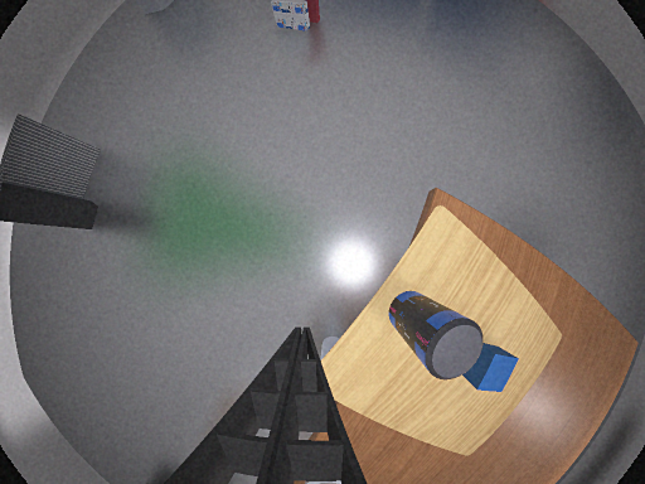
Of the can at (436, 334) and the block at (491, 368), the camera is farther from the block.
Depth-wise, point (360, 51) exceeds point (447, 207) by 744 millimetres.
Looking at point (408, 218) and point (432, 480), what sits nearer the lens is point (432, 480).
